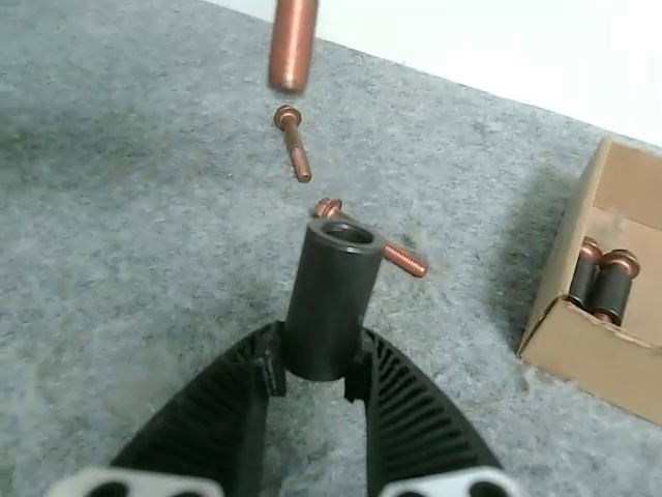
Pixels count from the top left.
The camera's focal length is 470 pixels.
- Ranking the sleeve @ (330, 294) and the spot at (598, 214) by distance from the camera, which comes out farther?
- The spot at (598, 214)
